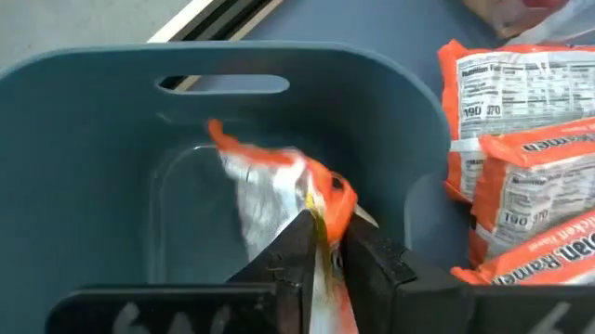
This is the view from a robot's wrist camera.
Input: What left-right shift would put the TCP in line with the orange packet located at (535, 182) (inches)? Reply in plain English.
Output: The lateral move that lines the hand up with the orange packet located at (535, 182) is 4.5 in right.
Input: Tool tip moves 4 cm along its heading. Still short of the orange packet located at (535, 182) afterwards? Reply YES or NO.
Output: YES
